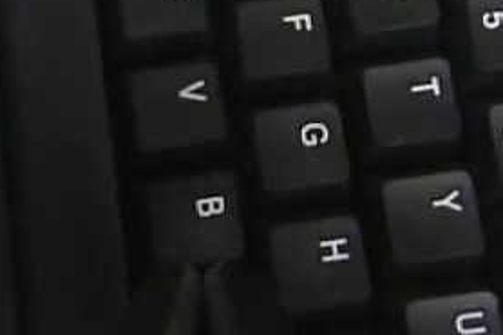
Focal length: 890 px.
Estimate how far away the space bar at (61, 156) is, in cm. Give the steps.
Physical size ≈ 1.7 cm
Edge pixels: (13, 161), (112, 152)
Size in pixels = √((112 - 13)² + (161 - 152)²) = 99 px
Distance = focal length × physical size / size in pixels = 890 × 1.7 / 99 = 15.3 cm
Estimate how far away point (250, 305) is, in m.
0.10
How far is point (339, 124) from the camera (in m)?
0.15
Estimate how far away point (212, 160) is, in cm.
14.7
